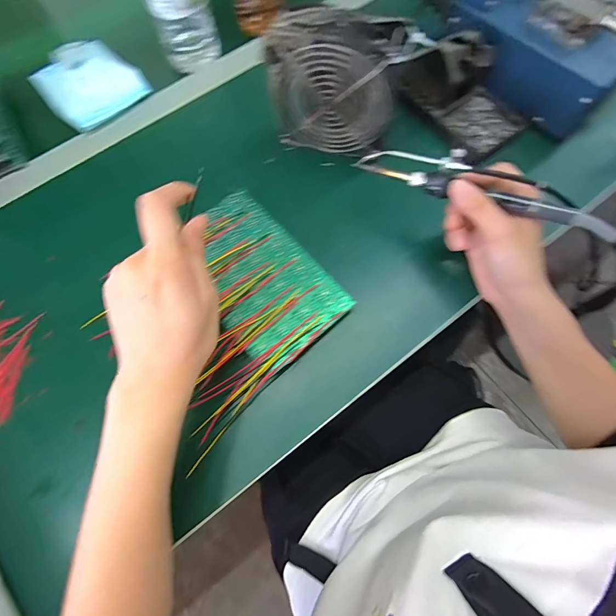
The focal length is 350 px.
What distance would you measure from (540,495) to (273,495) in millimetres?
295

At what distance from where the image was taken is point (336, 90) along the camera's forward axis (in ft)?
1.057

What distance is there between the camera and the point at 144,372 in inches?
8.61

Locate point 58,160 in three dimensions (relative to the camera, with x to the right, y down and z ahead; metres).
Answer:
(-0.288, -0.170, 0.403)

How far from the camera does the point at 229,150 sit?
0.465 meters

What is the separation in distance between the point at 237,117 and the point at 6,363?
376 millimetres

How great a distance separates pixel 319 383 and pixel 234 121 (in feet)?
1.156

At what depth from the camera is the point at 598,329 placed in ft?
3.435

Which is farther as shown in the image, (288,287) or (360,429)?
(360,429)

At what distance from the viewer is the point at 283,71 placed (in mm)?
320

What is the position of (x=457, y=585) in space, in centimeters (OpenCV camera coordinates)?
(9.5, 17.5, 22.0)

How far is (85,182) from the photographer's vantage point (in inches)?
16.26

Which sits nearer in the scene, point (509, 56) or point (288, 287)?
point (288, 287)

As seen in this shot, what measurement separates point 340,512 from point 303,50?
1.518 feet

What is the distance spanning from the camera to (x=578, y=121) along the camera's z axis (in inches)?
14.45

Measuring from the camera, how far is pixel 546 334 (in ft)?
0.981

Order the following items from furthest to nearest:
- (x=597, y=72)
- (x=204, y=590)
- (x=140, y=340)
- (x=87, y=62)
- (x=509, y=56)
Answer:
1. (x=204, y=590)
2. (x=87, y=62)
3. (x=509, y=56)
4. (x=597, y=72)
5. (x=140, y=340)

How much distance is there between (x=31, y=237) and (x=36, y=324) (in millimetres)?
110

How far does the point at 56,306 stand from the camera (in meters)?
0.350

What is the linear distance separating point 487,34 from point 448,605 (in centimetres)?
49.9

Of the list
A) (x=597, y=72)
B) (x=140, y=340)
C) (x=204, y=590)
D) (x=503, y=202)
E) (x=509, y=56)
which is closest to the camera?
(x=140, y=340)

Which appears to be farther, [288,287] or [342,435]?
[342,435]

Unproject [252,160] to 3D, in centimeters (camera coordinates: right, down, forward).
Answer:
(-7.5, -19.9, 47.1)
